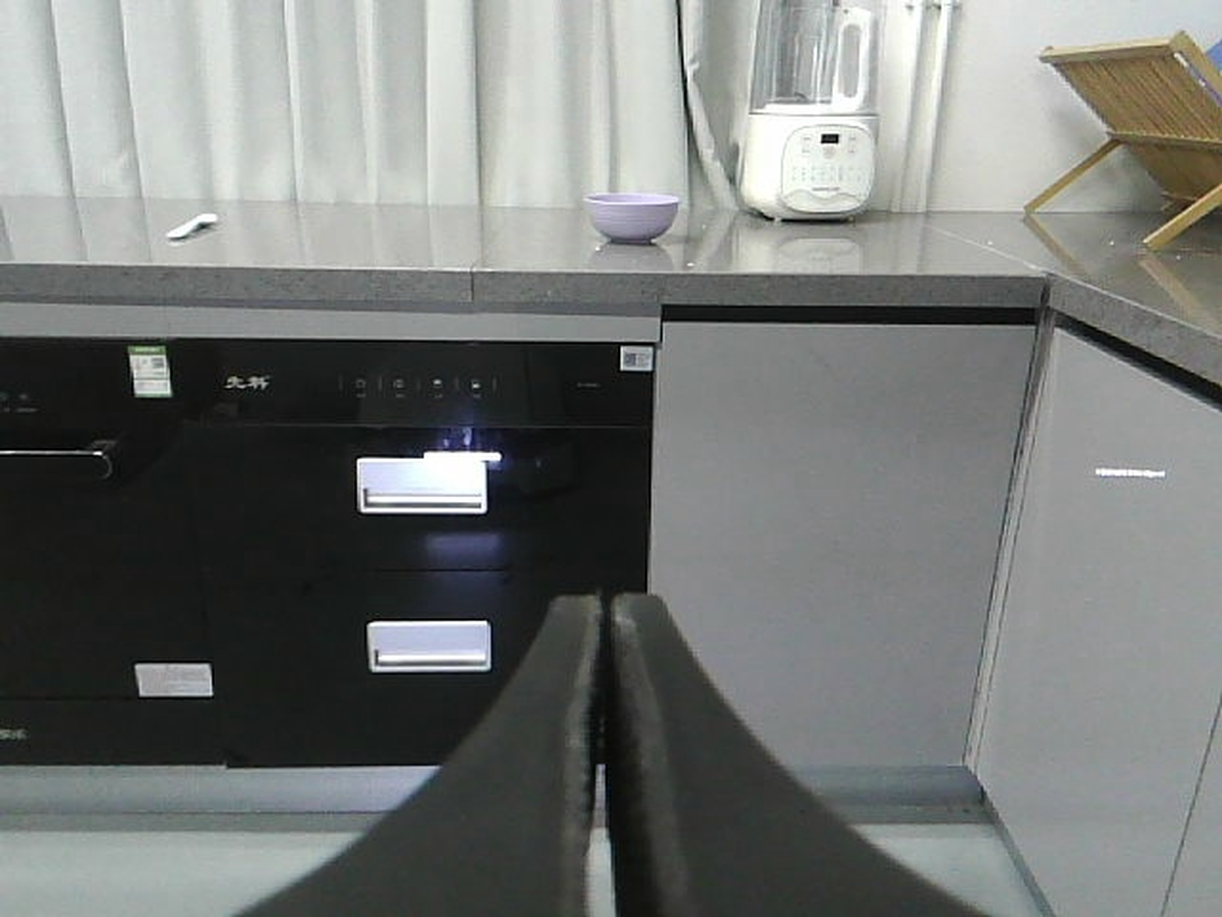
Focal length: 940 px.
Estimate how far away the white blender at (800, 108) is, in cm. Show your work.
True size ≈ 18.7 cm
Opposite edges: (751, 107), (875, 111)
Size in the image = √((875 − 751)² + (111 − 107)²) = 124 px
Distance = focal length × true size / size in the image = 940 × 18.7 / 124 = 141.8 cm
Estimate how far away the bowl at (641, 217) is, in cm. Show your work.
True size ≈ 11.4 cm
Opposite edges: (590, 217), (673, 217)
Size in the image = 673 − 590 = 83 px
Distance = focal length × true size / size in the image = 940 × 11.4 / 83 = 129.1 cm
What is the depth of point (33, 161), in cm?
169.1
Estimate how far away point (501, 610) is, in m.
1.267
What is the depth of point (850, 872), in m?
0.051
